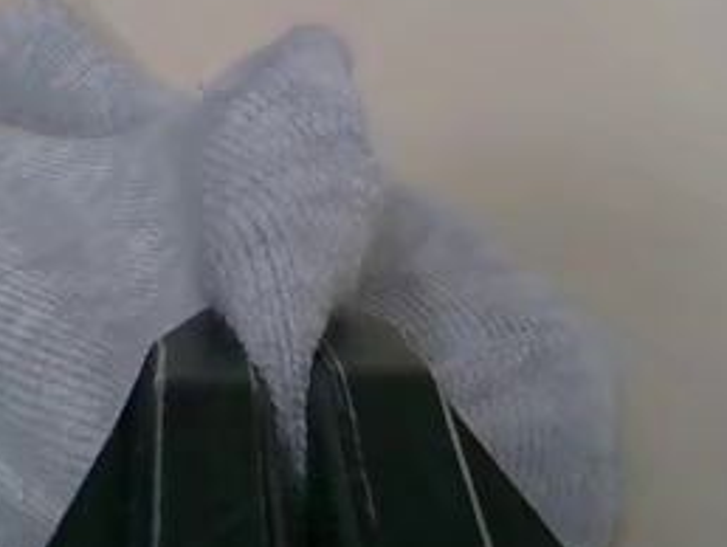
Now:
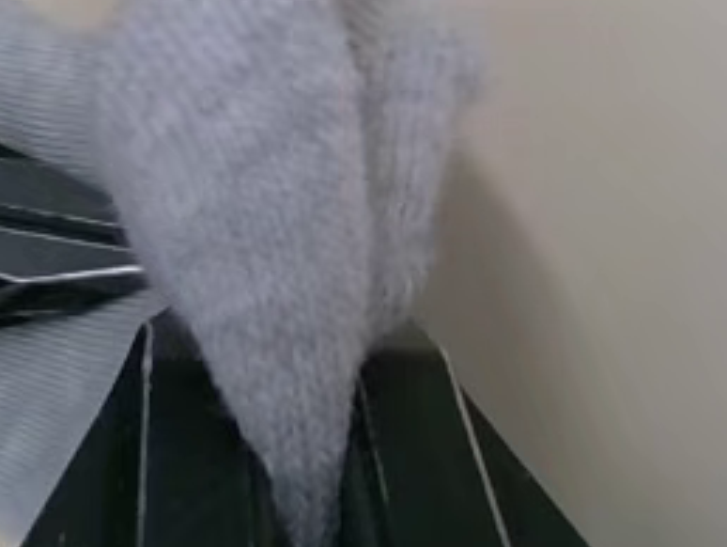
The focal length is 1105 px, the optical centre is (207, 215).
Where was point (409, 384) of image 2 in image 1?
on the gripper
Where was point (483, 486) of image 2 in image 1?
on the gripper
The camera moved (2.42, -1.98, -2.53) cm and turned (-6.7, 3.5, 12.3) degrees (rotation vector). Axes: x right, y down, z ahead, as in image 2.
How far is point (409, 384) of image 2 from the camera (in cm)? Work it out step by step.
Match in image 1: it moves with the camera, so can't triangulate
Depth by eye ≈ 7.0 cm
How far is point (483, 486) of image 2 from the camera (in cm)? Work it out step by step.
Match in image 1: it moves with the camera, so can't triangulate
Depth by eye ≈ 6.5 cm
